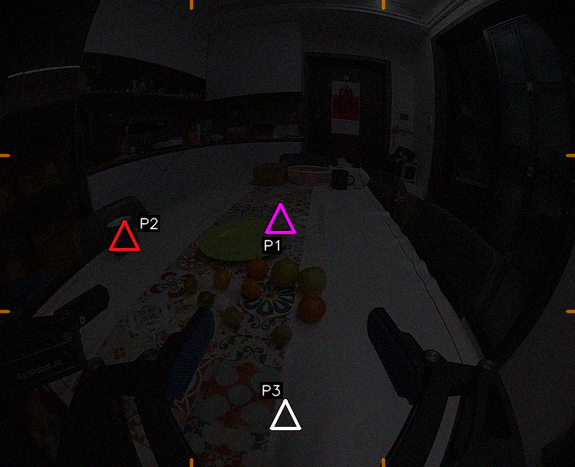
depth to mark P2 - 18 inches
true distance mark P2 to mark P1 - 19 inches
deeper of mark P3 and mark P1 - mark P1
